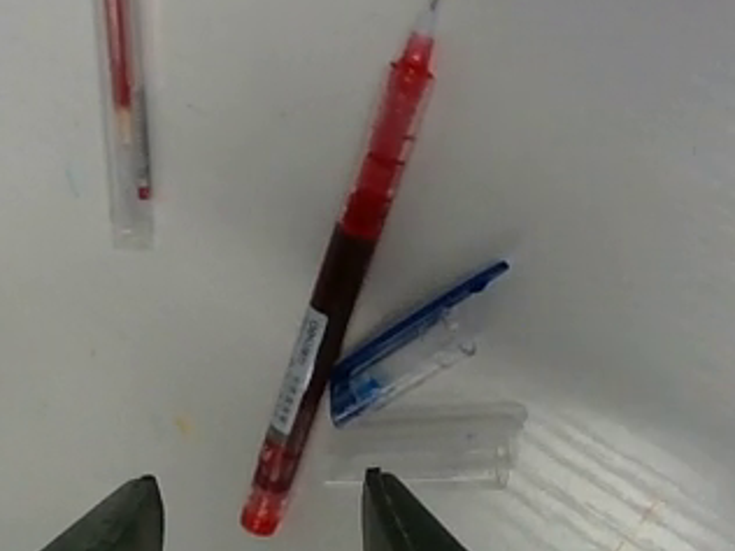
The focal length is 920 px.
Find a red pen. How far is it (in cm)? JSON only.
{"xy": [352, 242], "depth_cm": 18.9}
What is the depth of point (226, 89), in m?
0.196
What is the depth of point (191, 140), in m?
0.203
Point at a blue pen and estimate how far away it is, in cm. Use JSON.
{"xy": [431, 335], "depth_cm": 19.2}
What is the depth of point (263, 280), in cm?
20.5
